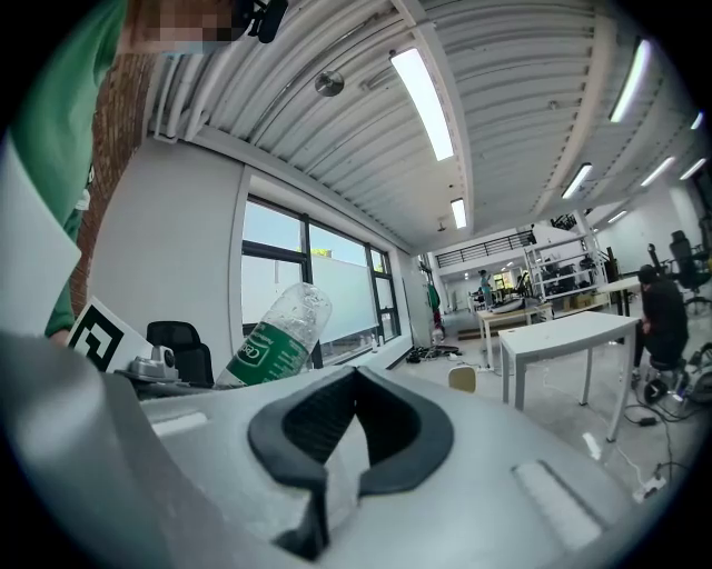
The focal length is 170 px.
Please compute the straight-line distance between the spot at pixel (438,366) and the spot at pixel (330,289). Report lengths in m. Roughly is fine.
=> 2.1 meters.
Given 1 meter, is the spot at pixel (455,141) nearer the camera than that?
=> No.
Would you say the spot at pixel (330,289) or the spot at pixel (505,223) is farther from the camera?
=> The spot at pixel (505,223).
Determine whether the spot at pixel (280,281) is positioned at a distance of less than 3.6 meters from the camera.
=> Yes.
